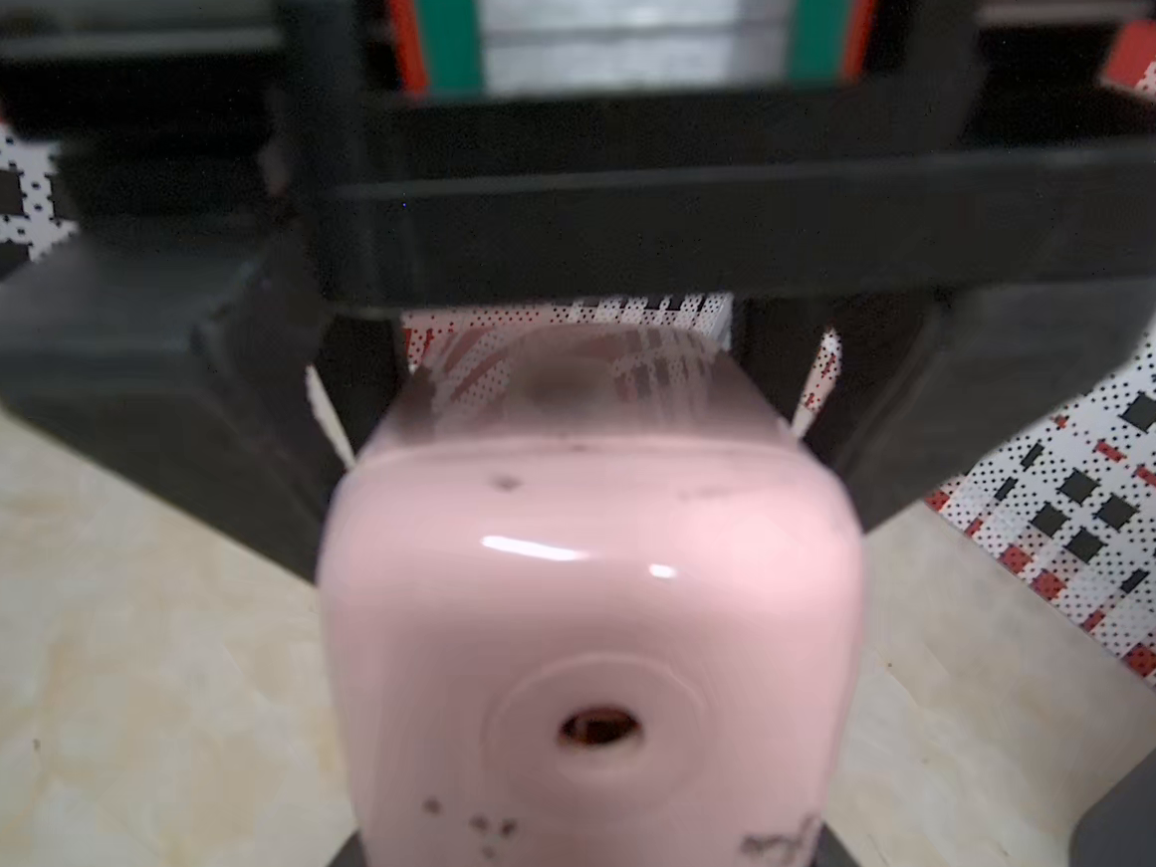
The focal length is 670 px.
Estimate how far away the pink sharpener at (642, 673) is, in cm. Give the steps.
True size ~ 5.0 cm
Endpoints: (334, 700), (859, 655)
Size in the image = sqrt((859 - 334)**2 + (700 - 655)**2) = 527 px
Distance from the camera = focal length * true size / size in the image = 670 * 5.0 / 527 = 6.4 cm
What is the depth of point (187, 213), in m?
0.064
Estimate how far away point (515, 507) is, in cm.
6.0
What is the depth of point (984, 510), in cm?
59.8
